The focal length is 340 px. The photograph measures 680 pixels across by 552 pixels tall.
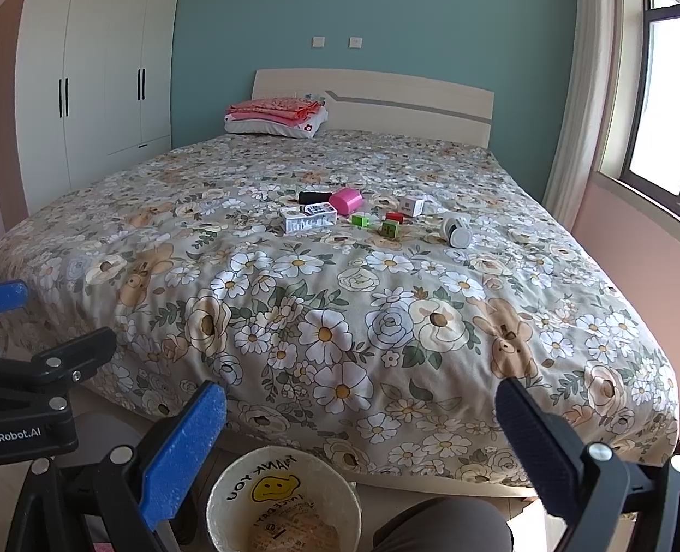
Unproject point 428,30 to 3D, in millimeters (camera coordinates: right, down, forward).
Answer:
(601, -1783, 1878)

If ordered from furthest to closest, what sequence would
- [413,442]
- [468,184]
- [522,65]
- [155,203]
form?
[522,65] → [468,184] → [155,203] → [413,442]

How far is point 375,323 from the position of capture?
0.45 metres

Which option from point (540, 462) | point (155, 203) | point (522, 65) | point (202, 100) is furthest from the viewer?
point (202, 100)

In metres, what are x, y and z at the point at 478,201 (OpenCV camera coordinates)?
(0.453, -0.252, 1.022)

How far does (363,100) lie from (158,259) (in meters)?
2.12

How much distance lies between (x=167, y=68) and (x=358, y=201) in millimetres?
2770

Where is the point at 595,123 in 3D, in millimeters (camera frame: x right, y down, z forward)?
(1528, -967, 1440)

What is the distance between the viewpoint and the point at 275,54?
2.19 meters

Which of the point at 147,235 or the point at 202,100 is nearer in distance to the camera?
the point at 147,235

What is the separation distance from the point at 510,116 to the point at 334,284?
2279 millimetres

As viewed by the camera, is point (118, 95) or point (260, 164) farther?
point (118, 95)

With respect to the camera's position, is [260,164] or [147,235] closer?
[147,235]

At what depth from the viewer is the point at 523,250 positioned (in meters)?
0.71

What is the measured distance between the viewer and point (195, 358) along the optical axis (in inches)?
18.06

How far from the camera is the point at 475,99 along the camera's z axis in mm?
2017

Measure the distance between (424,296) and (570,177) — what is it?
1.92 m

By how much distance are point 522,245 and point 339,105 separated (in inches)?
77.57

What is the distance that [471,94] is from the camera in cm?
201.0

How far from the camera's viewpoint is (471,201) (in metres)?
1.02

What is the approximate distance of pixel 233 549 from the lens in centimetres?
42.1

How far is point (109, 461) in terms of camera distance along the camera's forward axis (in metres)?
0.07

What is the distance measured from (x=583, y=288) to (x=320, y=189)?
2.470ft
